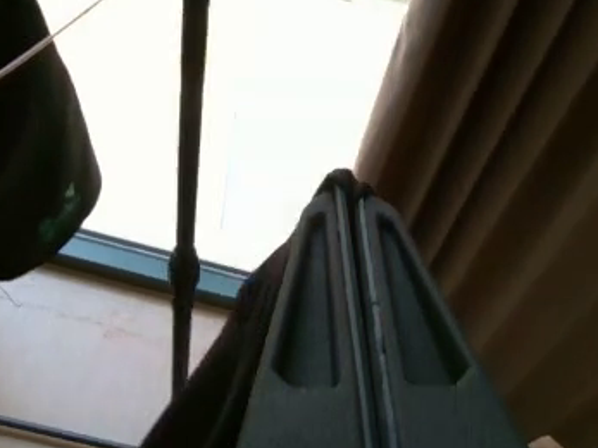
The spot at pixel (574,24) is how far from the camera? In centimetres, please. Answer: 70.6 centimetres
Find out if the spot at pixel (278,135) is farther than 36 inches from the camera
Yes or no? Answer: yes
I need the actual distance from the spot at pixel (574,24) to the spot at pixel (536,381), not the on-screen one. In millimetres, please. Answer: 807 millimetres
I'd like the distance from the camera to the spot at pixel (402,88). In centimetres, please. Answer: 76.5 centimetres
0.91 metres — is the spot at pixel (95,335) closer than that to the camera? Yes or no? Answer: no
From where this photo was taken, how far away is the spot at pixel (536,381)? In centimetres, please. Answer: 121.7 centimetres
